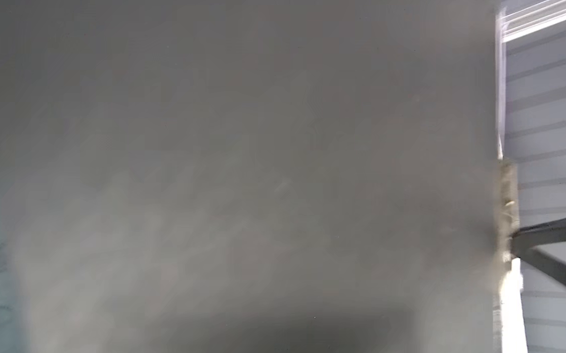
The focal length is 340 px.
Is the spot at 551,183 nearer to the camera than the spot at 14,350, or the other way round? The spot at 14,350 is nearer the lens.
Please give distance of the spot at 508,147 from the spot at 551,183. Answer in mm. About 115 mm.
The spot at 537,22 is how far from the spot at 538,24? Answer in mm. Straight line: 6 mm.
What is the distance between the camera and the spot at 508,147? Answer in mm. Around 703 mm.
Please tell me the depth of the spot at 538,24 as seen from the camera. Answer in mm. Somewhere near 669 mm.
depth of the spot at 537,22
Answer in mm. Looks like 670 mm.
